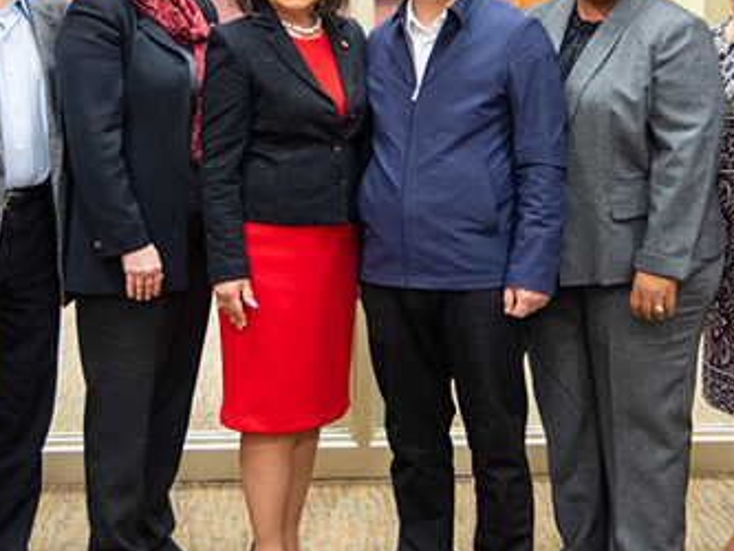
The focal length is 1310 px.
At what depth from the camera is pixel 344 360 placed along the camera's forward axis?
316 centimetres

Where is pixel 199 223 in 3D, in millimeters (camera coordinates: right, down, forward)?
(-409, -130, 3218)

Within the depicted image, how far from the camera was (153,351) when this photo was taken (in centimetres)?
326

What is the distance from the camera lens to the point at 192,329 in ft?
11.1

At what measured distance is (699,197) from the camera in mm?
2967

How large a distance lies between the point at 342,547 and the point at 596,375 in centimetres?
102

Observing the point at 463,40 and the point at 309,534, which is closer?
the point at 463,40

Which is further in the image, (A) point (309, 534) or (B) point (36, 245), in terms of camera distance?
(A) point (309, 534)

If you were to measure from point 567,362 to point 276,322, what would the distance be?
0.72 meters

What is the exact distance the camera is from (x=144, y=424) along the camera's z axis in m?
3.31

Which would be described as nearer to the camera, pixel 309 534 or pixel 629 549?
pixel 629 549

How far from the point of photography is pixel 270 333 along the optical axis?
3.06 meters

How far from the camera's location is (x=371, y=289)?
3013mm

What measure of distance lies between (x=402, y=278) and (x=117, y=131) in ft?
2.45

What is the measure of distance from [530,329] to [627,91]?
2.13 ft

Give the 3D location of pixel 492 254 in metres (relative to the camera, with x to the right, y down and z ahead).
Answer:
(0.28, -0.05, 2.93)

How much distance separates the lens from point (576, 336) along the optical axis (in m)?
3.19

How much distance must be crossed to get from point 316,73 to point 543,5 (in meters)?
0.66

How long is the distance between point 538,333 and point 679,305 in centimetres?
35

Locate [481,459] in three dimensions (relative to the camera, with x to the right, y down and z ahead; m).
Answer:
(0.27, 0.43, 3.14)

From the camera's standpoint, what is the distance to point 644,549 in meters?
3.21
